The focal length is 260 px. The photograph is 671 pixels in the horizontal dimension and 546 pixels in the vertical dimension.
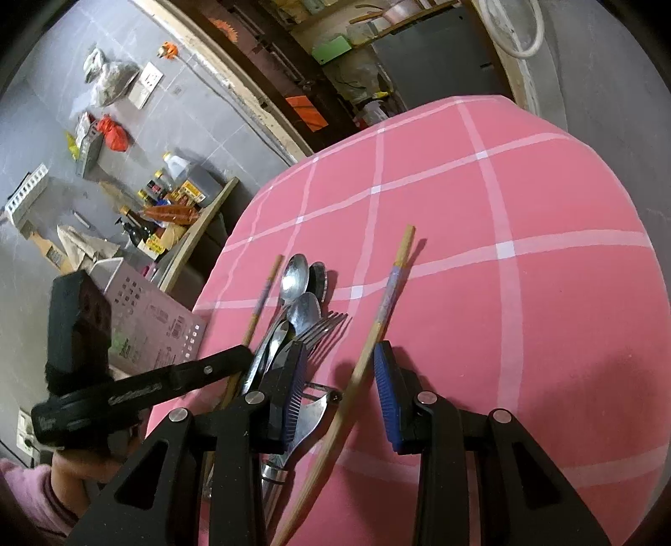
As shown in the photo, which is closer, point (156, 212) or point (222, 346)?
point (222, 346)

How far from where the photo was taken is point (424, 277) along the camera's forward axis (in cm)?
13.8

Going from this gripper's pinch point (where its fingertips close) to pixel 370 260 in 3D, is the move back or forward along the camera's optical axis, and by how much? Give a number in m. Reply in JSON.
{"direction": "forward", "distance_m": 0.049}

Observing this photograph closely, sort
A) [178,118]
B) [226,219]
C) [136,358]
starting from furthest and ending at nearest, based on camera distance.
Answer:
1. [226,219]
2. [178,118]
3. [136,358]

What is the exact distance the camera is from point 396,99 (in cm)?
107.7

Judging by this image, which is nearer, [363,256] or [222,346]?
[363,256]

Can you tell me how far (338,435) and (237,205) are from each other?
36.70 inches

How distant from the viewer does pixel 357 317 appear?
0.510ft

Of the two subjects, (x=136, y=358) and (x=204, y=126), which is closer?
(x=136, y=358)

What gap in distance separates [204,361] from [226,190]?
73.2cm

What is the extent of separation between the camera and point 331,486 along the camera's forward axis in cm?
9.9

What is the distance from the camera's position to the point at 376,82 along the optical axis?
4.545ft

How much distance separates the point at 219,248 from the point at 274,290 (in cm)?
76.2

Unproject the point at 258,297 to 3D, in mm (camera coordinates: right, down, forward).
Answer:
(-75, 13, 243)

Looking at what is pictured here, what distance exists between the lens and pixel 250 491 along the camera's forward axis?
0.043 metres

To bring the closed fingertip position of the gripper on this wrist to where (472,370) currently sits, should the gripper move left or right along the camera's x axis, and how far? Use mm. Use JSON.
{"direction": "right", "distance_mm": 55}

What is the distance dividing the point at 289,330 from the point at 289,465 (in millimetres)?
89

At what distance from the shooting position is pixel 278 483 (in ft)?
0.350

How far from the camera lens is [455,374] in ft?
0.318

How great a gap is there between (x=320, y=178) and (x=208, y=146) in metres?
0.650

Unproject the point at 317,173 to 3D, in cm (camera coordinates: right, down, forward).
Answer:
(-2.4, -14.1, 30.9)

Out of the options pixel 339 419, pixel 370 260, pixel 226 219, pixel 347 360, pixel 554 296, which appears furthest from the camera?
pixel 226 219

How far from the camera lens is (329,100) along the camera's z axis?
1214mm

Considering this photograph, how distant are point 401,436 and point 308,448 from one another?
7.9 centimetres

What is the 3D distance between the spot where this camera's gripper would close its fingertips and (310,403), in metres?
0.032

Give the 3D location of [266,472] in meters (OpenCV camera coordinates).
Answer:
(-0.039, 0.104, 0.111)

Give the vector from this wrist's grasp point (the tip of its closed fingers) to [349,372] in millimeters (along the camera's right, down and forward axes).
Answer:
(6, 11, 5)
